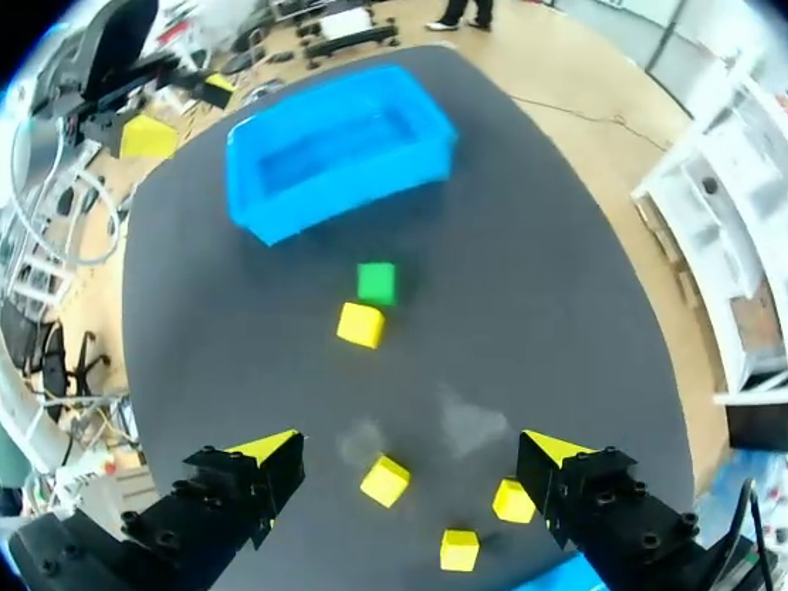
Checking: how far is the green cube at pixel (375, 276) from my camera right now, in inches? Use a full sentence. -> From the viewpoint of this photo, the green cube at pixel (375, 276) is 10.0 inches away.
What's the minimum gripper opening that fits around the green cube at pixel (375, 276), in inches? Use a full sentence. -> For the green cube at pixel (375, 276), the width is 1.3 inches.
